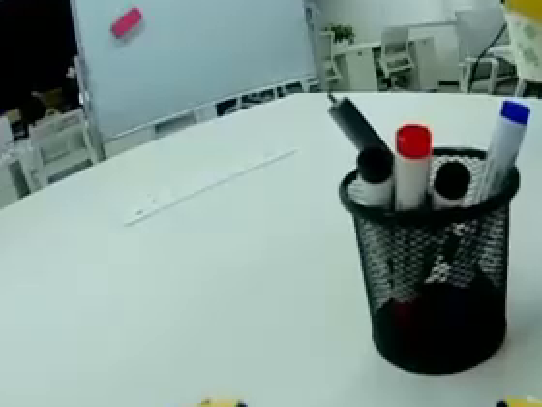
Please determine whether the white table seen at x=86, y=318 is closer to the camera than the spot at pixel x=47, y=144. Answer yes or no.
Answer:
yes
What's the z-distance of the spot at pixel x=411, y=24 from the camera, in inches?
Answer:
It's roughly 195 in from the lens.
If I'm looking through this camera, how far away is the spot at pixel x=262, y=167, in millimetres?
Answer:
Estimated at 637 mm.
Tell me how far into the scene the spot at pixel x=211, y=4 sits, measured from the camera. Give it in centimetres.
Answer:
It's roughly 134 cm from the lens.
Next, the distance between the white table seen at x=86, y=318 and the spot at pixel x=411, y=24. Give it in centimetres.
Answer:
That's roughly 564 cm.
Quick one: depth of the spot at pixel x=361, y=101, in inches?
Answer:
It's about 39 in away.
